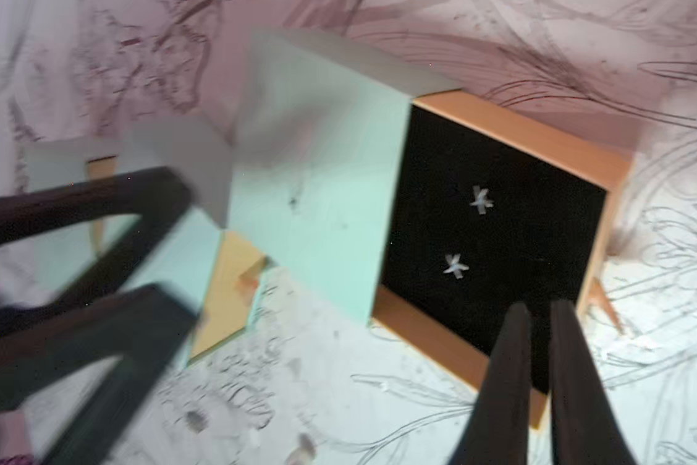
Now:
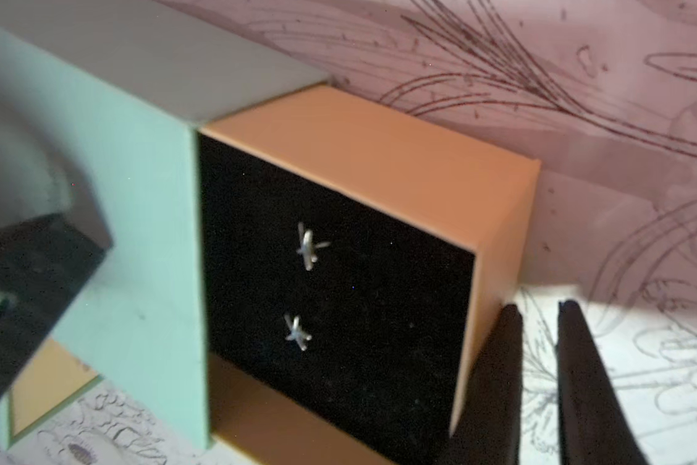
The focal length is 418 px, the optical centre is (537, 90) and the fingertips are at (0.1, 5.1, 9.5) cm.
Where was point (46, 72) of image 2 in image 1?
[320, 68]
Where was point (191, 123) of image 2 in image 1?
[409, 96]
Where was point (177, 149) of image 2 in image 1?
[397, 112]
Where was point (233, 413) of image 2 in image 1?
[389, 311]
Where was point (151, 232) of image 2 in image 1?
[364, 165]
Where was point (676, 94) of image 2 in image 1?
[656, 85]
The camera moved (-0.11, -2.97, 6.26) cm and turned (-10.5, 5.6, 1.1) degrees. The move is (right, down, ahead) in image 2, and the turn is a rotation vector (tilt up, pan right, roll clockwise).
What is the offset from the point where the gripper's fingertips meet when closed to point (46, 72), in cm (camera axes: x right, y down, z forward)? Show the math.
Same point in image 1: (320, 68)
Lens distortion: small
Corrected for the turn = (320, 68) rotated by (10.5, -5.6, -1.1) degrees = (257, -9)
Parallax in x = 257 - 46 = 211 px
Pixels from centre = 257 - 537 = -280 px
Depth = (focal length * move right - pixels from centre * move ahead) / parallax = (418 * (-0.11) - (-280) * 6.26) / 211 = (-45.98 - (-1752.8)) / 211 = 1706.82 / 211 = 8.1 cm
Right of the camera = (x - centre x) * depth / focal length = (46 - 537) * 8.1 / 418 = -9.5 cm
Down from the camera = (y - centre y) * depth / focal length = (72 - 90) * 8.1 / 418 = -0.3 cm
From the fingertips = (right, down, depth) - fingertips = (-9.5, -0.3, 8.1) - (0.1, 5.1, 9.5) = (-9.6, -5.4, -1.4) cm
Between the fingers? no
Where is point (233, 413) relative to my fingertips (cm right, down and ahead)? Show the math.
Same point in image 1: (389, 311)
Lens distortion: small
Corrected for the turn = (389, 311) rotated by (10.5, -5.6, -1.1) degrees = (358, 230)
Parallax in y = 230 - 413 = -183 px
Pixels from centre = 230 - 90 = 140 px
Depth = (focal length * move down - pixels from centre * move ahead) / parallax = (418 * (-2.97) - 140 * 6.26) / (-183) = (-1241.46 - 876.4) / (-183) = -2117.86 / (-183) = 11.6 cm
Right of the camera: about -8.5 cm
Down from the camera: about 8.4 cm
From the fingertips = (right, down, depth) - fingertips = (-8.5, 8.4, 11.6) - (0.1, 5.1, 9.5) = (-8.6, 3.3, 2.1) cm
Between the fingers? no
